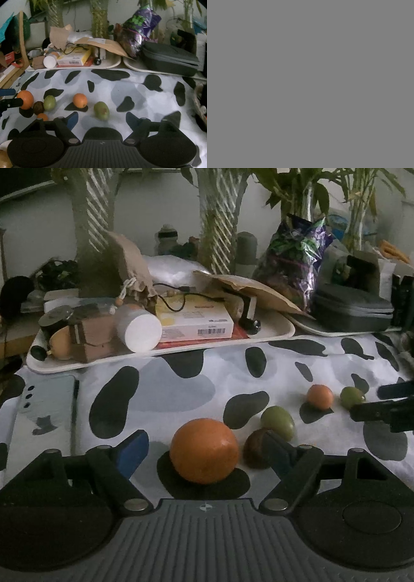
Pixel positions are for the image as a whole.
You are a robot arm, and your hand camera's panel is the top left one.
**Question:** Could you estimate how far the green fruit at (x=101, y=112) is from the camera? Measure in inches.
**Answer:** Depth: 6.7 in.

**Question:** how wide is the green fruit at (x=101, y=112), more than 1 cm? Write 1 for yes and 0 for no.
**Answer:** 1

